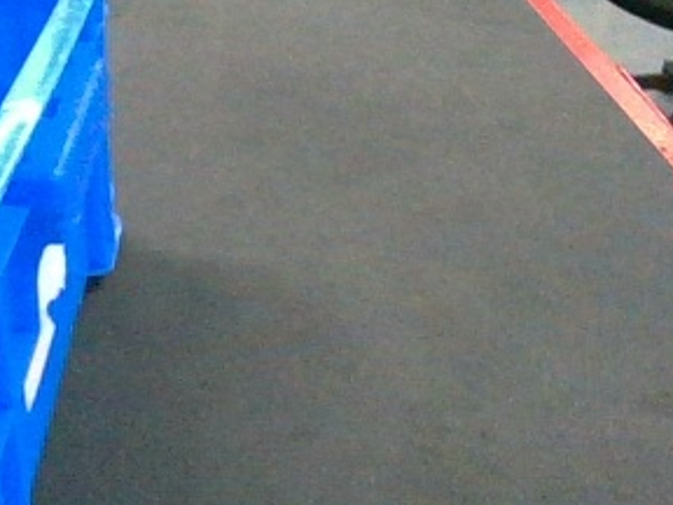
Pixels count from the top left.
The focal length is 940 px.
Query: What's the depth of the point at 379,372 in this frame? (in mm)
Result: The point at 379,372 sits about 454 millimetres away.
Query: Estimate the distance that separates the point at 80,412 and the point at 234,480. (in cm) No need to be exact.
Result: Best guess: 8 centimetres.
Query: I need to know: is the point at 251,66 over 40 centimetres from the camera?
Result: Yes
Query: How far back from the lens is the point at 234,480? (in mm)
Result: Estimated at 384 millimetres.
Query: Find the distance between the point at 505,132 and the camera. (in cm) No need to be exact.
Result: Depth: 73 centimetres.
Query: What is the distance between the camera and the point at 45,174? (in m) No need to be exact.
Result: About 0.29 metres.
